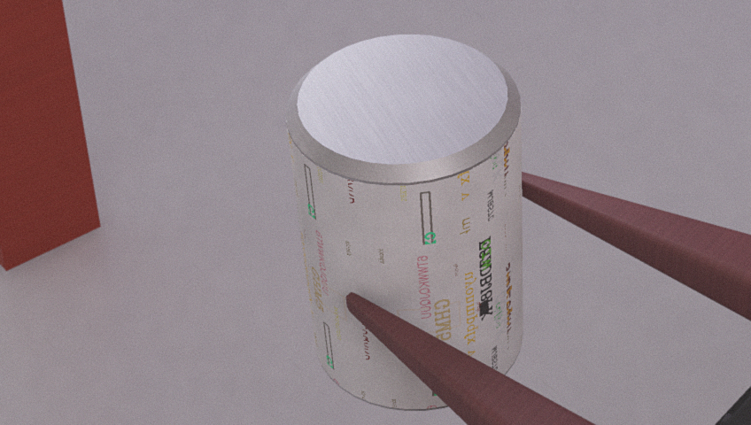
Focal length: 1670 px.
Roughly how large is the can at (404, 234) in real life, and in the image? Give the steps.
Actual size ≈ 12.6 cm
Opposite edges: (403, 34), (406, 410)
Size in the image = √((406 - 403)² + (410 - 34)²) = 376 px
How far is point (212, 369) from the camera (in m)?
2.255
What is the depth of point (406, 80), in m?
0.528
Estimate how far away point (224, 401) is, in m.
2.210
